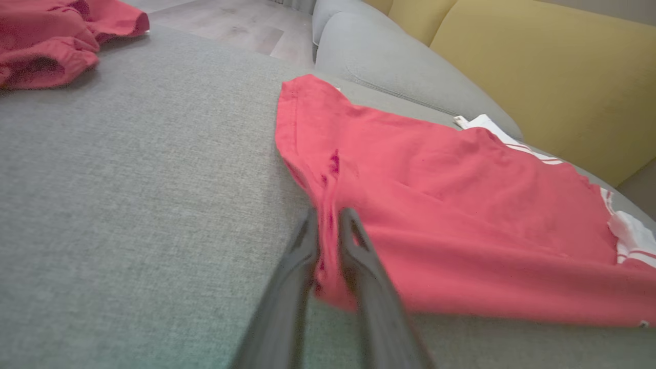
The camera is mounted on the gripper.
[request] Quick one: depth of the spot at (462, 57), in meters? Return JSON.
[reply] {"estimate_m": 1.108}
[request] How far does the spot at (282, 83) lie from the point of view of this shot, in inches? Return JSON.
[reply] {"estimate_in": 9.5}
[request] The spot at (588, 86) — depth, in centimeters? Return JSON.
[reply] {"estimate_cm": 58.8}
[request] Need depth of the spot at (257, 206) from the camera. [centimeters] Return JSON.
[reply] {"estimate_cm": 14.3}
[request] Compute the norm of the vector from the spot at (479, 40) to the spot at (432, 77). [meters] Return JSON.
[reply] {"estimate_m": 0.614}
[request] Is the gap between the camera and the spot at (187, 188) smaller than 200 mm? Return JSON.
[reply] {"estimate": true}
